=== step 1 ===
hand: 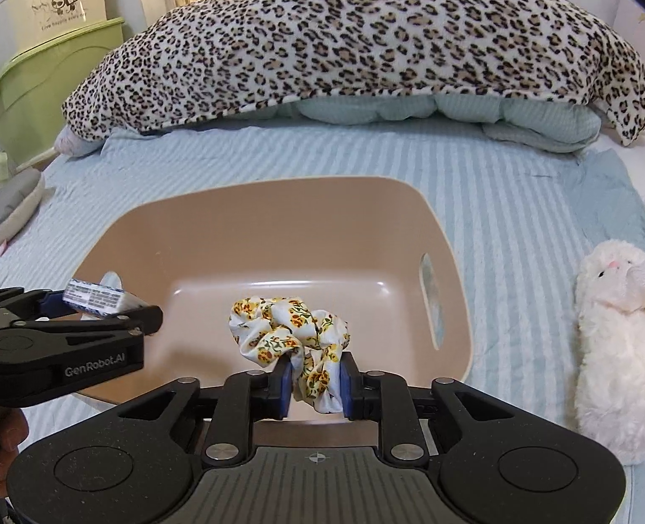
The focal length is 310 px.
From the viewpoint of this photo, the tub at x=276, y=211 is 290 millimeters away.
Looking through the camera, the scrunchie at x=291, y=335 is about 130 millimeters away.
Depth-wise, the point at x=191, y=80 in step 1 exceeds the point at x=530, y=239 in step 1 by 249 millimeters.
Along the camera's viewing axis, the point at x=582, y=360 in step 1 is 218 millimeters out.
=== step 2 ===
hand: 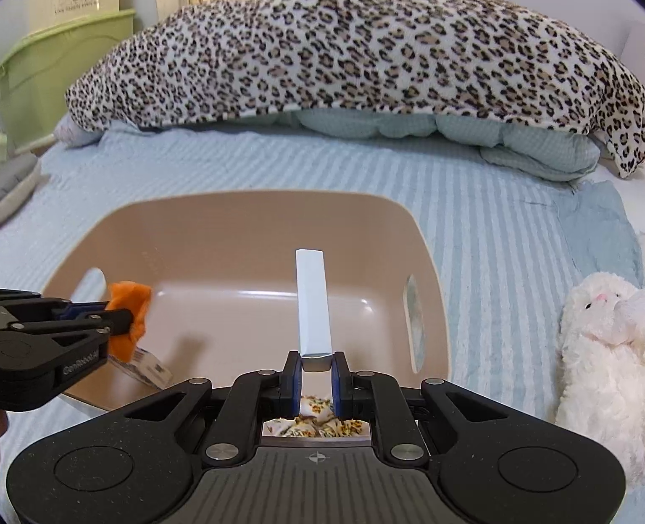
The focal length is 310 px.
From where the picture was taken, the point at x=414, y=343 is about 212 millimeters away.
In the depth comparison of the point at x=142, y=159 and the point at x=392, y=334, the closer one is the point at x=392, y=334.
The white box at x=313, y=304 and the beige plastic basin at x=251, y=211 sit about 168 millimeters from each other.
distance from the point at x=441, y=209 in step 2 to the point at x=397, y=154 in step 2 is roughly 189 millimeters
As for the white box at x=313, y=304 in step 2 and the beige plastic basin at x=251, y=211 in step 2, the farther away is the beige plastic basin.
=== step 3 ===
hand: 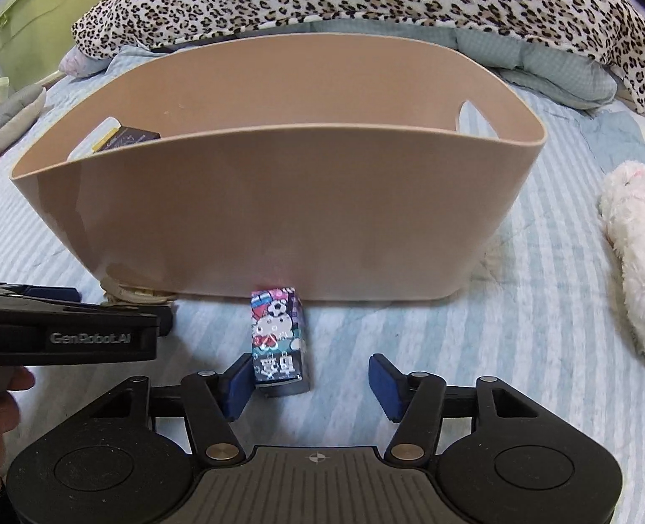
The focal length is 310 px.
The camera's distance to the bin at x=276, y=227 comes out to 129 millimeters.
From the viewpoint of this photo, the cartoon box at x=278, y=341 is 145 millimeters away.
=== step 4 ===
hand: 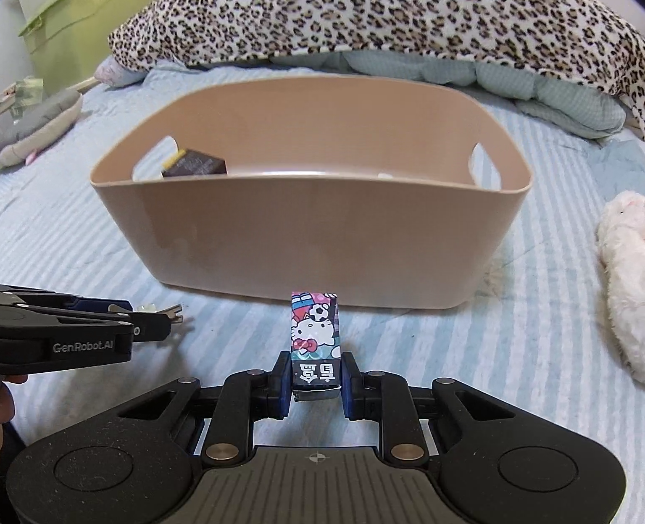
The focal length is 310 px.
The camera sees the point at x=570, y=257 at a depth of 256 millimeters.
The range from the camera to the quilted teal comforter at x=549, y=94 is 477 millimeters.
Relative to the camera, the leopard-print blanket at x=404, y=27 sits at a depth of 491 millimeters.
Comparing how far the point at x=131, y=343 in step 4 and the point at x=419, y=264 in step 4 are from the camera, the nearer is the point at x=131, y=343 in step 4.
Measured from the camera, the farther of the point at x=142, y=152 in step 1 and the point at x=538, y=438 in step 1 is the point at x=142, y=152 in step 1.
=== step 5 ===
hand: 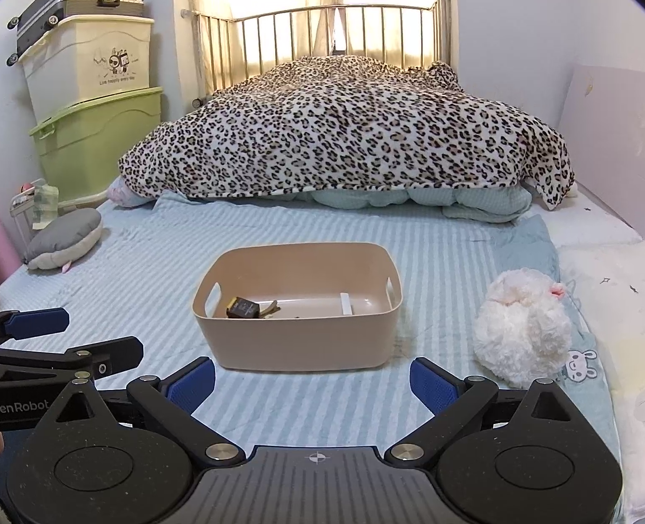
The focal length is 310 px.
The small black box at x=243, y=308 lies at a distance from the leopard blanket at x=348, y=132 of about 598 millimeters.
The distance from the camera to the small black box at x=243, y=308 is 453 millimeters.
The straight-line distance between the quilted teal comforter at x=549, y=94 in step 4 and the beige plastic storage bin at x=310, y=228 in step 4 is 687 millimeters.
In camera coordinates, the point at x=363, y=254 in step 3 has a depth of 142 millimeters.
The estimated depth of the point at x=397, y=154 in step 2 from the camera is 573 millimeters.
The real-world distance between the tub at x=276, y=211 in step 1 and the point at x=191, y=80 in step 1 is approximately 550 millimeters.
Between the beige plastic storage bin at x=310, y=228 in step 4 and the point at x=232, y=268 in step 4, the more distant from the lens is the point at x=232, y=268 in step 4.
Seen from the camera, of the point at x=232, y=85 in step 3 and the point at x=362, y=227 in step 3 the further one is the point at x=232, y=85 in step 3.
